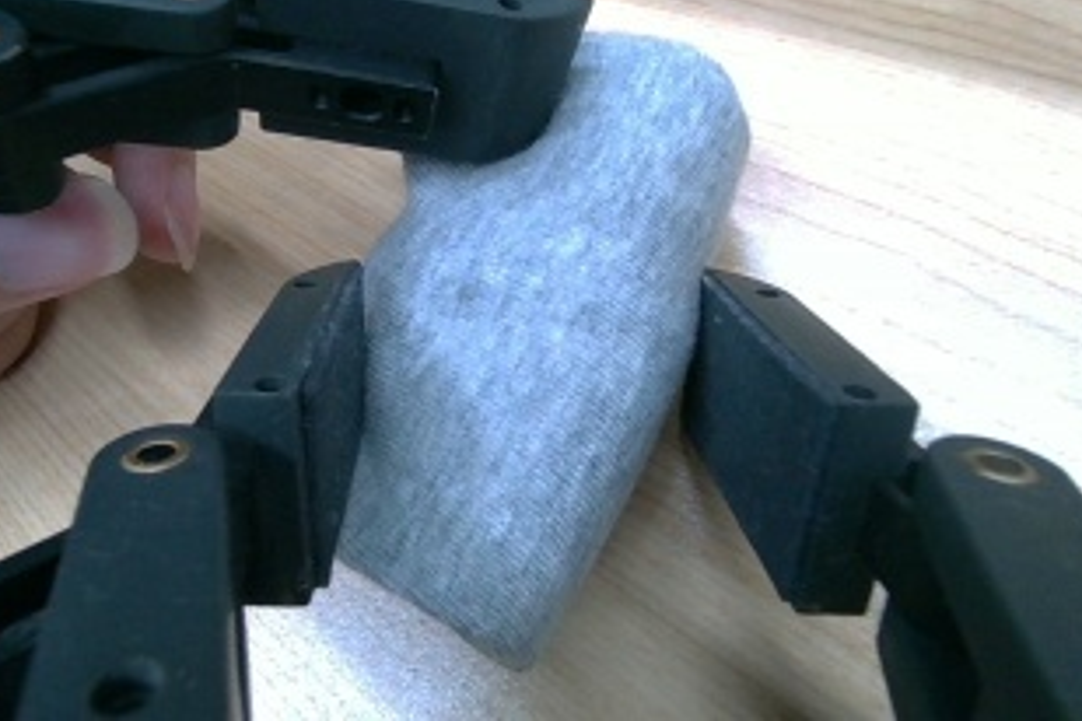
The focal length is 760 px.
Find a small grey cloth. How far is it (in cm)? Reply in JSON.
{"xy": [544, 250], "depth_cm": 9.3}
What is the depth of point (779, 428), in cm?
7.5
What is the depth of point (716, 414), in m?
0.088
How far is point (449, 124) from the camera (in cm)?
9.9
